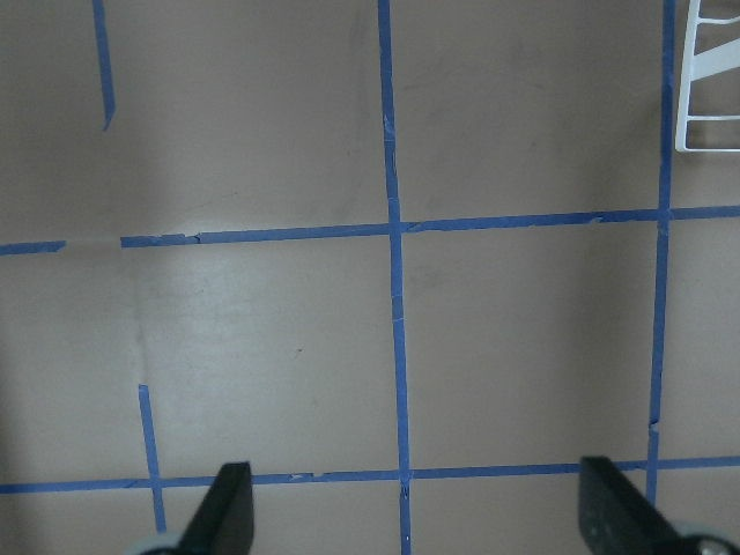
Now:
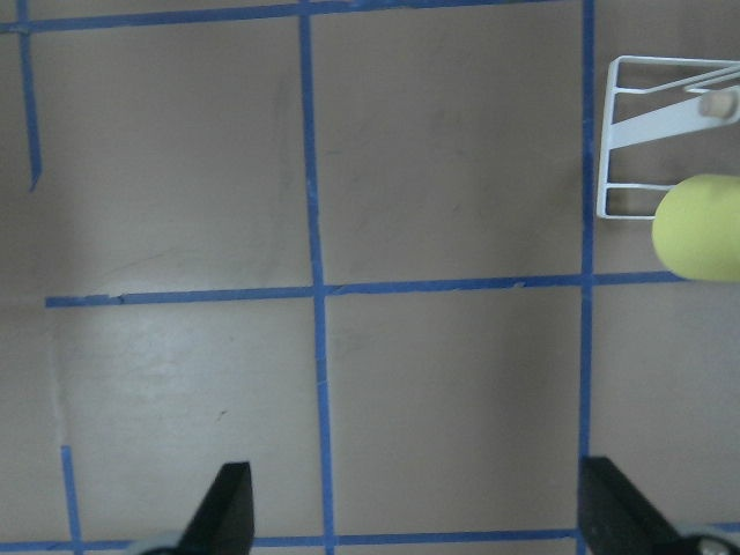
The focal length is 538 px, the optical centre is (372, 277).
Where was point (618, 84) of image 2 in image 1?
[700, 15]
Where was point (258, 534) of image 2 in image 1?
[333, 469]
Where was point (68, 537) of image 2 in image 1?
[147, 474]
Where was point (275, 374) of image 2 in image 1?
[351, 311]
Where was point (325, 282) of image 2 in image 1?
[402, 219]
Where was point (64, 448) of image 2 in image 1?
[141, 386]
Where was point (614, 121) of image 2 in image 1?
[696, 52]
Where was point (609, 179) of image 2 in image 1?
[690, 112]
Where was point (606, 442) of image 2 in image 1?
[679, 375]
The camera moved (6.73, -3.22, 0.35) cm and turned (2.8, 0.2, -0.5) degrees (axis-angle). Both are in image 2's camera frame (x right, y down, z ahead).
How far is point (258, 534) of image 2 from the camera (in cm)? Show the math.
Match in image 1: (333, 469)
Lens distortion: small
Without the rotation = (333, 469) rotated by (-2.8, -0.2, 0.5) degrees = (329, 499)
Parallax in x = 329 - 258 = 71 px
Pixels from centre = 329 - 372 = -43 px
Depth = (focal length * move right - pixels from centre * move ahead) / parallax = (538 * 6.73 - (-43) * 0.35) / 71 = (3620.74 - (-15.05)) / 71 = 3635.79 / 71 = 51.2 cm
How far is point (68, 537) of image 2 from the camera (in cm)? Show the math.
Match in image 1: (147, 474)
Lens distortion: small
Without the rotation = (147, 474) rotated by (-2.8, -0.2, 0.5) degrees = (139, 503)
Parallax in x = 139 - 68 = 71 px
Pixels from centre = 139 - 372 = -233 px
Depth = (focal length * move right - pixels from centre * move ahead) / parallax = (538 * 6.73 - (-233) * 0.35) / 71 = (3620.74 - (-81.55)) / 71 = 3702.29 / 71 = 52.1 cm
